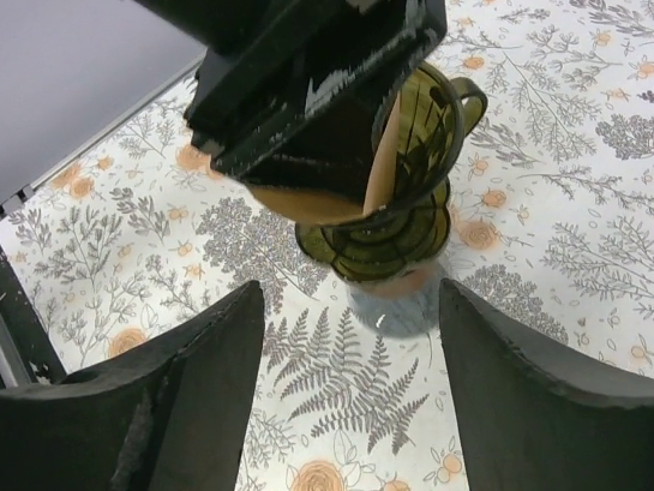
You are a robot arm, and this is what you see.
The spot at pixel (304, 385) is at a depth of 0.38 metres.
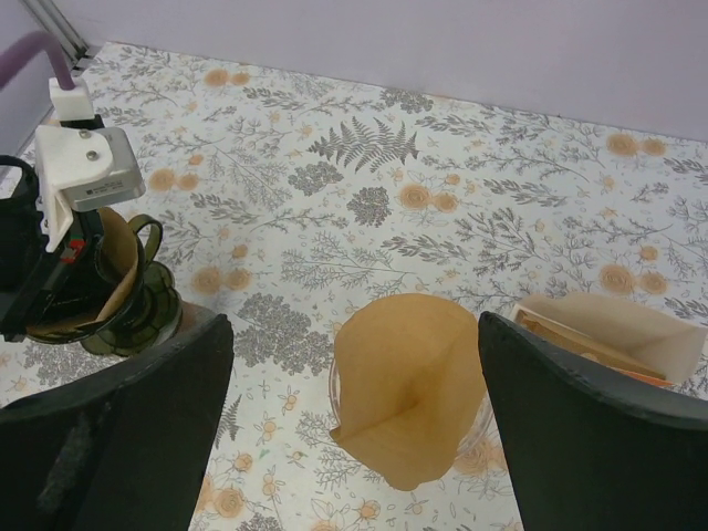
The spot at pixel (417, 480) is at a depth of 0.23 metres.
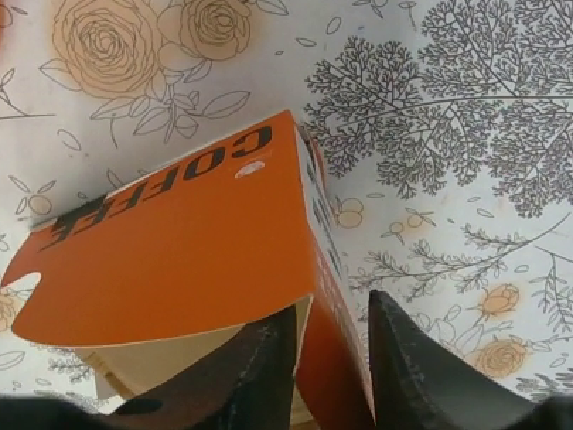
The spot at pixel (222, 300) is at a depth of 0.14 metres.
